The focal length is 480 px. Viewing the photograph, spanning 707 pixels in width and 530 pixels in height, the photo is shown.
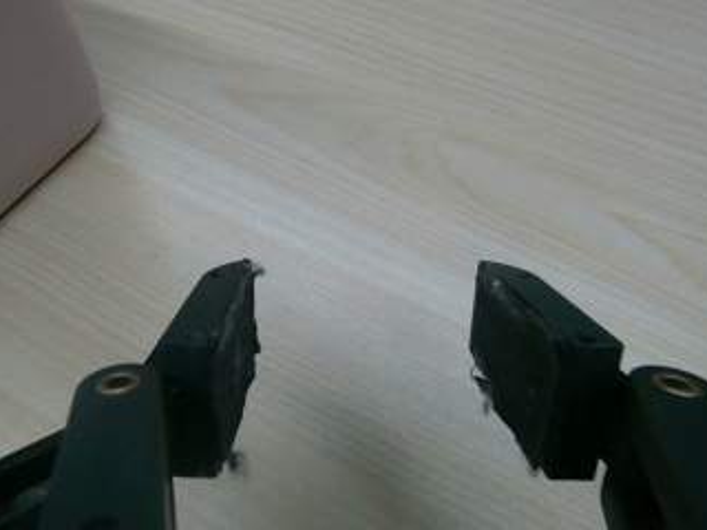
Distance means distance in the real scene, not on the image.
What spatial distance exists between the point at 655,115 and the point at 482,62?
0.08m

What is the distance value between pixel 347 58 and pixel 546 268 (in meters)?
0.12

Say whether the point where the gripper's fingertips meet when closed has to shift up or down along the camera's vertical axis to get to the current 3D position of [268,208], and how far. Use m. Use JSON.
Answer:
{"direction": "up", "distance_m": 0.028}

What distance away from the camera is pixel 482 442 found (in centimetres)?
13.5

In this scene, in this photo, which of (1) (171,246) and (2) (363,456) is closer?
(2) (363,456)

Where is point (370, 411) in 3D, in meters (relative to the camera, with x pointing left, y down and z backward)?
(-0.004, 0.041, -0.135)

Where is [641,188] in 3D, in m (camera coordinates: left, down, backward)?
(-0.110, -0.029, -0.191)

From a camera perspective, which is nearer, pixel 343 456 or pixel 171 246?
pixel 343 456

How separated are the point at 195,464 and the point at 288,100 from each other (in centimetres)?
15.8

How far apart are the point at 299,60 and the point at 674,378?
7.42 inches

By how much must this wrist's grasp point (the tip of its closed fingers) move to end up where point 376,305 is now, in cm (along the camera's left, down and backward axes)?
(-0.6, 0.4, -4.0)

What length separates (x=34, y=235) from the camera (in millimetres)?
151

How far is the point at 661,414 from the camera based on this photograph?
6.4 cm

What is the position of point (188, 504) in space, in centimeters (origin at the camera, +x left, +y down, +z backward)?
(4.2, 6.1, -11.8)

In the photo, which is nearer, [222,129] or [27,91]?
[27,91]

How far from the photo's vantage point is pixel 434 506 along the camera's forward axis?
0.410ft

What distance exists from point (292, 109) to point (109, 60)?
83 millimetres

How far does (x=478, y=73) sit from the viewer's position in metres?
0.22

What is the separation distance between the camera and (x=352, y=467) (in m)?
0.13

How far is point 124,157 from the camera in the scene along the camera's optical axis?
17.2cm

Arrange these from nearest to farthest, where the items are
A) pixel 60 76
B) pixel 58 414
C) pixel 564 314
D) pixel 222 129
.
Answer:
pixel 564 314
pixel 58 414
pixel 60 76
pixel 222 129

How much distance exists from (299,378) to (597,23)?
233 mm

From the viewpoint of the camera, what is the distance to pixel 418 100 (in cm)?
20.4

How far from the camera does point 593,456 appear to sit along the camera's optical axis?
0.250ft

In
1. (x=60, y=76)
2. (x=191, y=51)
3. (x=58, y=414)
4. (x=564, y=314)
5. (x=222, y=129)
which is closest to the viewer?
(x=564, y=314)

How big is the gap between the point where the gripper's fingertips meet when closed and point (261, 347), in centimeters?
4.2

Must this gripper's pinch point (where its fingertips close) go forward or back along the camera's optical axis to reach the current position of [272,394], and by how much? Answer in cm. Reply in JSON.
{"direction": "forward", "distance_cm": 2.2}
